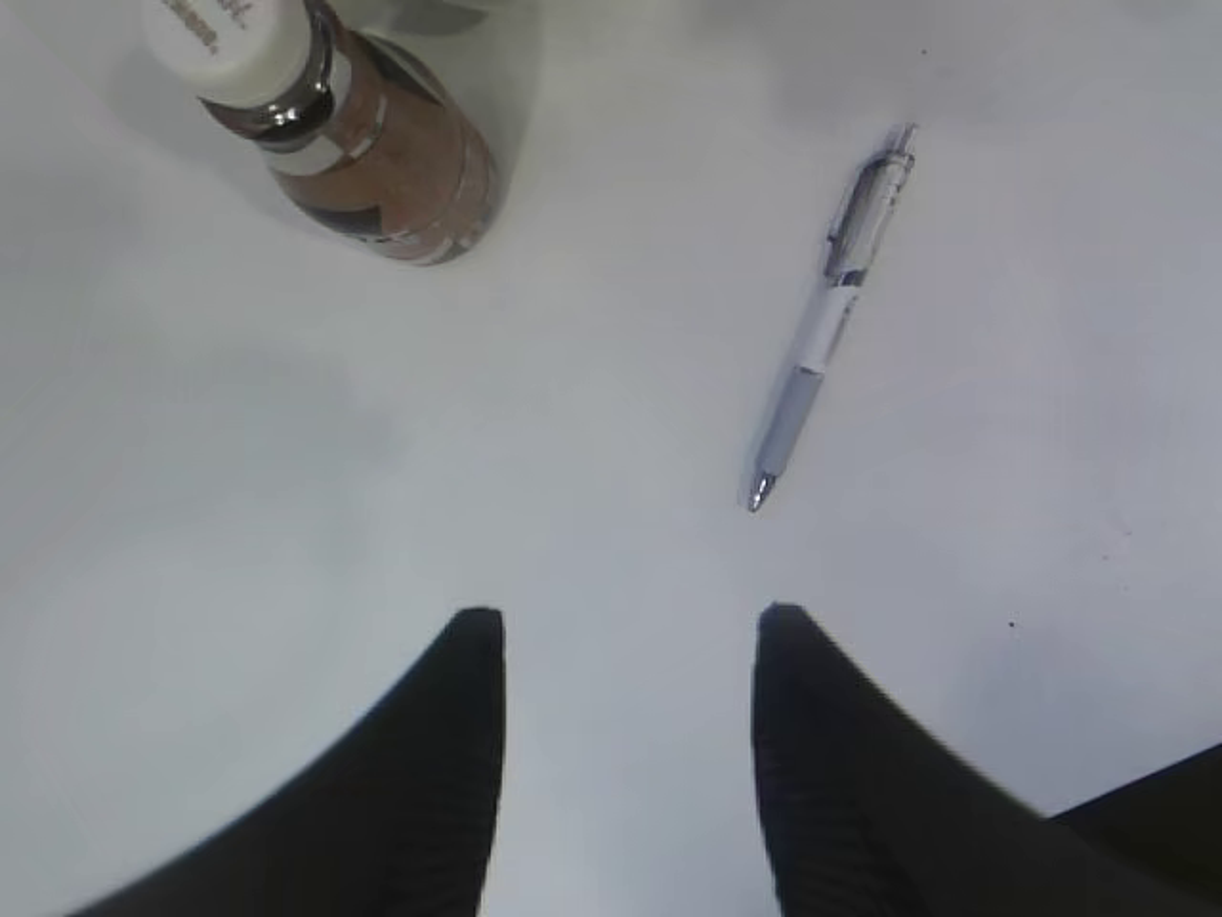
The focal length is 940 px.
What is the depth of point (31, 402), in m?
0.374
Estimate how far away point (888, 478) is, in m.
0.346
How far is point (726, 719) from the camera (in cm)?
35.5
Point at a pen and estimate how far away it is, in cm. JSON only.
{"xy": [860, 230], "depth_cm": 33.6}
